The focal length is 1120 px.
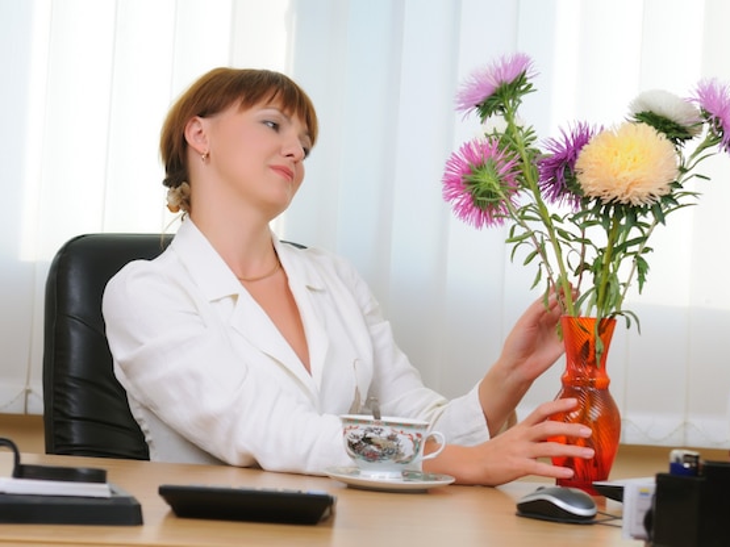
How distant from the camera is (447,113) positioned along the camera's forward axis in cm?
231

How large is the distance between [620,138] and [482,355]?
3.49 ft

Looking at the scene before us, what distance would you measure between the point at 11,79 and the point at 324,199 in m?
0.67

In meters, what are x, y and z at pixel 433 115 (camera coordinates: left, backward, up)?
(-0.14, -2.30, 0.33)

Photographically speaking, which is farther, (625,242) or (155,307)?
(155,307)

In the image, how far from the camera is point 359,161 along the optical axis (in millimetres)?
2293

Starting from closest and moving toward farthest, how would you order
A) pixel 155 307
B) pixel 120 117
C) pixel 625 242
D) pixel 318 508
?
pixel 318 508 < pixel 625 242 < pixel 155 307 < pixel 120 117

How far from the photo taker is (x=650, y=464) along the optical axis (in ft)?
8.03

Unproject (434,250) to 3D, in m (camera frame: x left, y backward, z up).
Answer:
(-0.14, -2.30, 0.05)

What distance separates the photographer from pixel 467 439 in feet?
5.52

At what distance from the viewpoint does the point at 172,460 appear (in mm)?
1649

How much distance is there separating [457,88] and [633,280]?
534 mm

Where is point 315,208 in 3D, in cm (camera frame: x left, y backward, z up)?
(10, -228, 13)

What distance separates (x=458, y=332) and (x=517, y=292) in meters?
0.15

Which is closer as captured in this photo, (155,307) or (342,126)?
(155,307)

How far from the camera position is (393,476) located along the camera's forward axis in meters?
1.25

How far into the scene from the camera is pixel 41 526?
0.84 metres

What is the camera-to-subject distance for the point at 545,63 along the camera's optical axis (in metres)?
2.35

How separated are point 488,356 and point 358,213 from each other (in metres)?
0.40

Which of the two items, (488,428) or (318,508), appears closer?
(318,508)

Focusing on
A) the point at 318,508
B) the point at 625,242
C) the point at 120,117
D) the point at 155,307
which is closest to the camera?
the point at 318,508

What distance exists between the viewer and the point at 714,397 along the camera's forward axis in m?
2.35

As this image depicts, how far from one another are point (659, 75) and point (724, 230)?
353 mm
